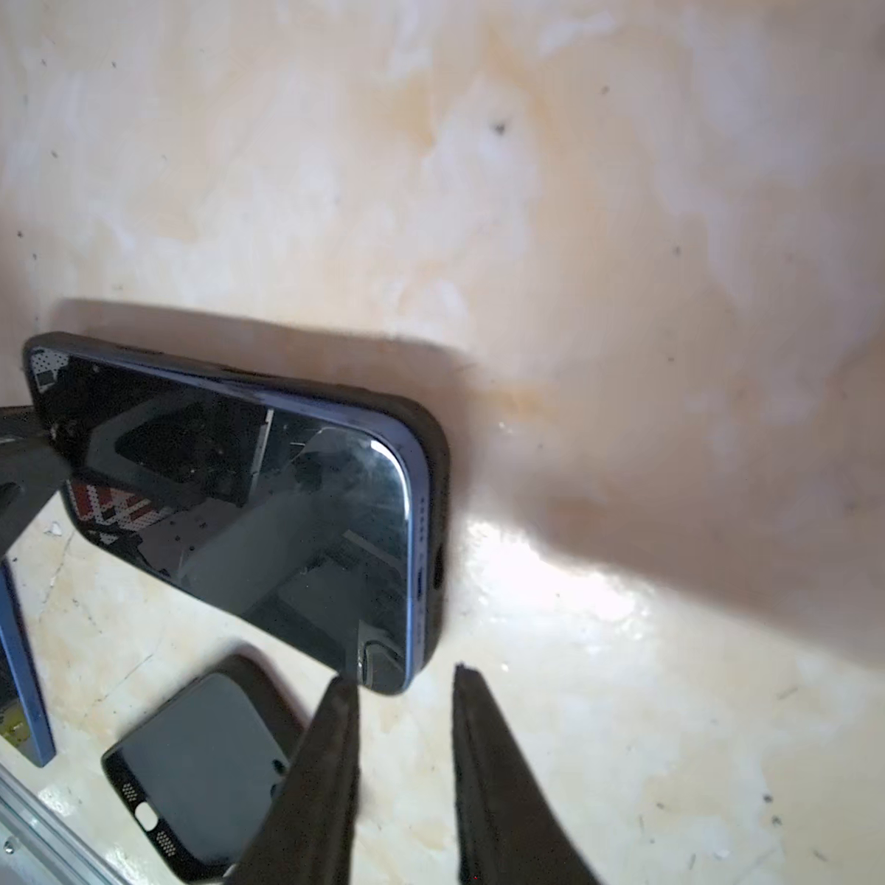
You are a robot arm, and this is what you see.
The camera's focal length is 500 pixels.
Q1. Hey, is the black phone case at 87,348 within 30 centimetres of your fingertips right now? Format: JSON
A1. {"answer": true}

